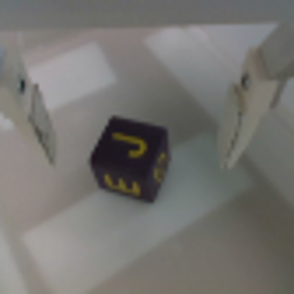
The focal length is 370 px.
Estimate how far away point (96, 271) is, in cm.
21.1
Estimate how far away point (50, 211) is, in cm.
23.1
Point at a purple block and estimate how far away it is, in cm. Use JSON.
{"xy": [131, 162], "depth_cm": 20.8}
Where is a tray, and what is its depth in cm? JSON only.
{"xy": [194, 246], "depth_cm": 21.8}
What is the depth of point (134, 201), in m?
0.23
